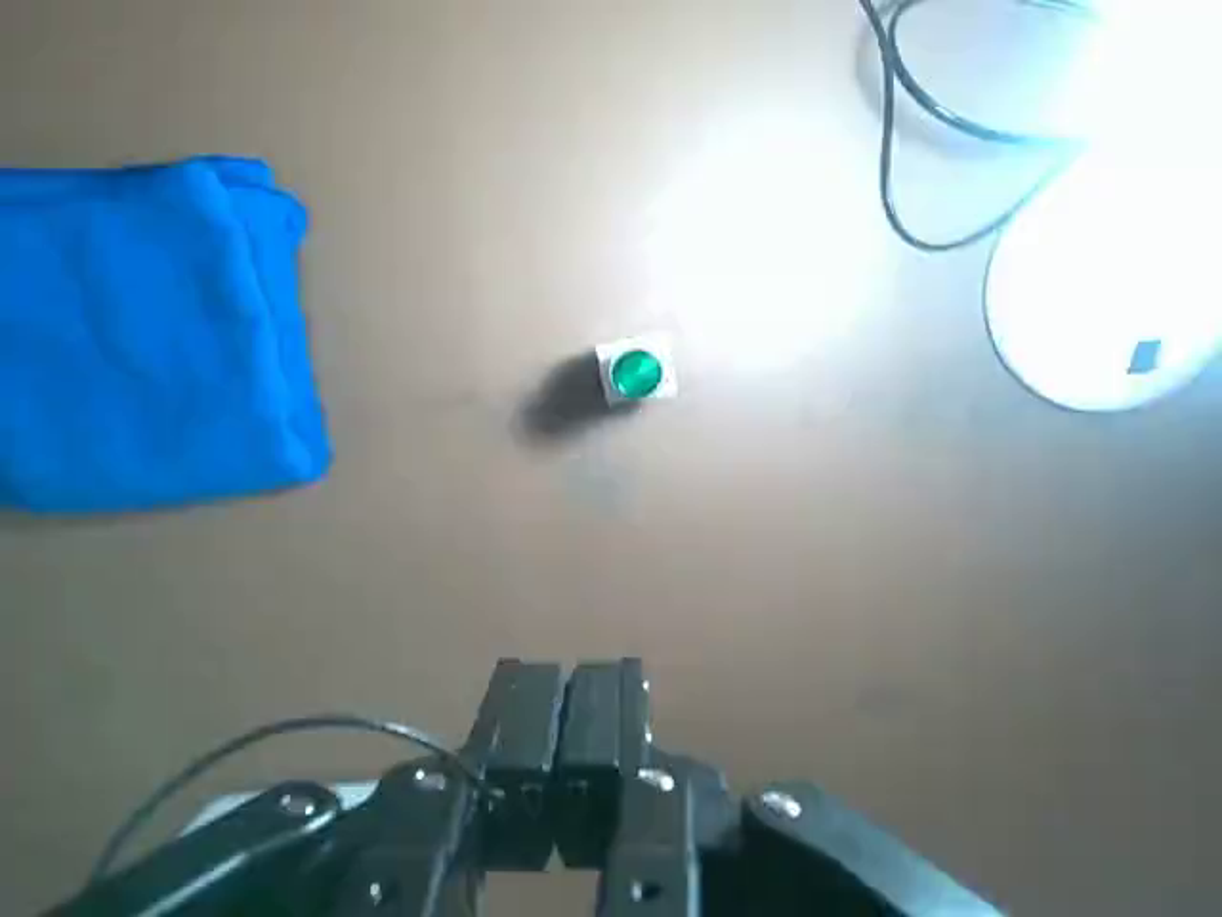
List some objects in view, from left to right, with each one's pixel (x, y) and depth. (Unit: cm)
- blue cloth: [155, 350], 38.7 cm
- green push button: [636, 373], 34.2 cm
- white desk lamp: [1102, 293], 40.4 cm

